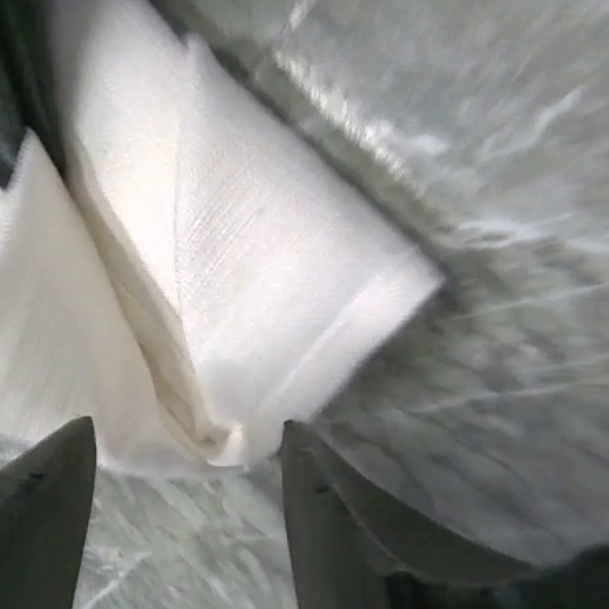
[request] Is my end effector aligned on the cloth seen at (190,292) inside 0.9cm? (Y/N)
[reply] N
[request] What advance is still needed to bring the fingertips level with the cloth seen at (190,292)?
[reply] approx. 26mm
